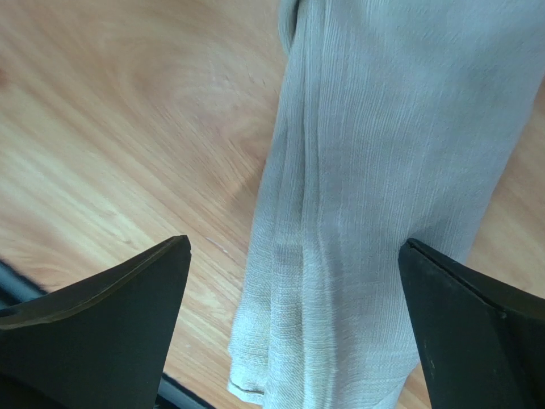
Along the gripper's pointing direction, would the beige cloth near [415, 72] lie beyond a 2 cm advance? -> Yes
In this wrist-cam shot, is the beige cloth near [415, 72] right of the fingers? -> Yes
